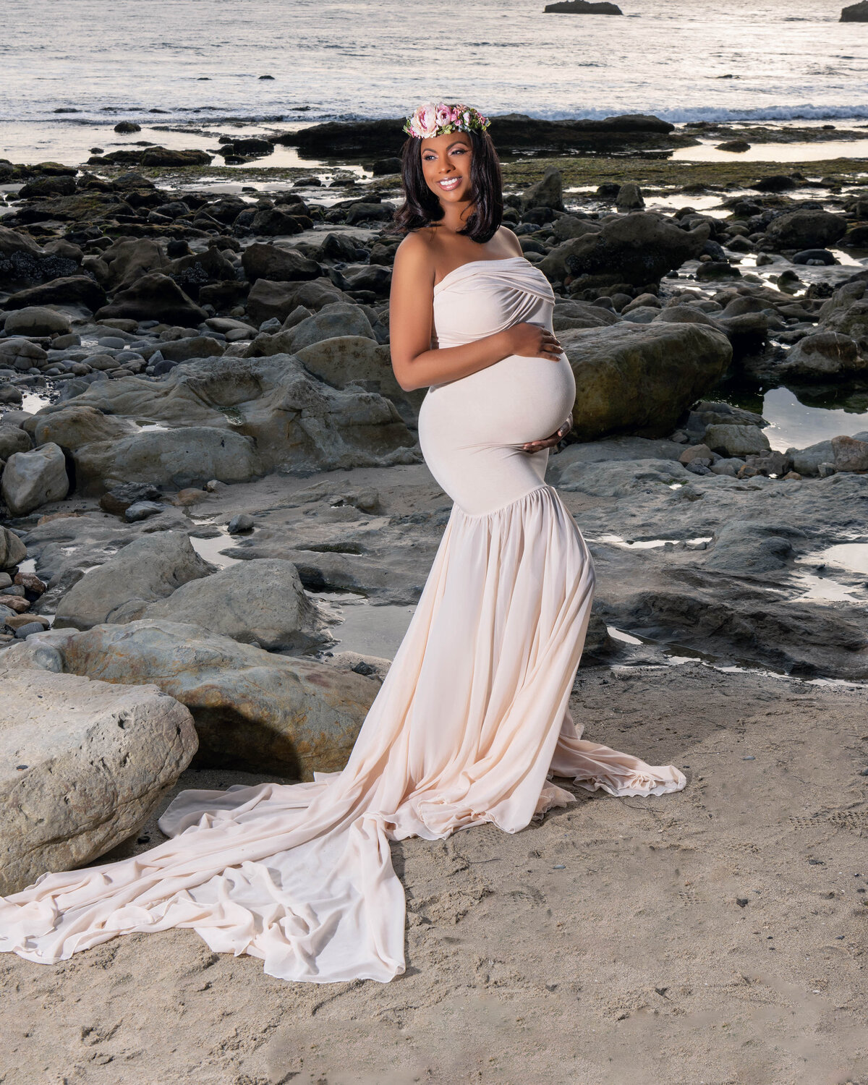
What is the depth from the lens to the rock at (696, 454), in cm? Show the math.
Edges: (677, 459), (715, 455)
True size across the view ≈ 30.3 cm
Size in pixels = √((715 - 677)² + (459 - 455)²) = 38 px
Focal length ≈ 1050 px
Depth = focal length × true size / size in pixels = 1050 × 30.3 / 38 = 837.2 cm
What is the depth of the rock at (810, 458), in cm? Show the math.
Edges: (791, 464), (834, 454)
True size across the view ≈ 34.1 cm
Size in pixels = √((834 - 791)² + (464 - 454)²) = 44 px
Depth = focal length × true size / size in pixels = 1050 × 34.1 / 44 = 813.8 cm
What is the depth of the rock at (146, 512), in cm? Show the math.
Edges: (124, 516), (163, 506)
True size across the view ≈ 27.6 cm
Size in pixels = √((163 - 124)² + (516 - 506)²) = 40 px
Depth = focal length × true size / size in pixels = 1050 × 27.6 / 40 = 724.5 cm
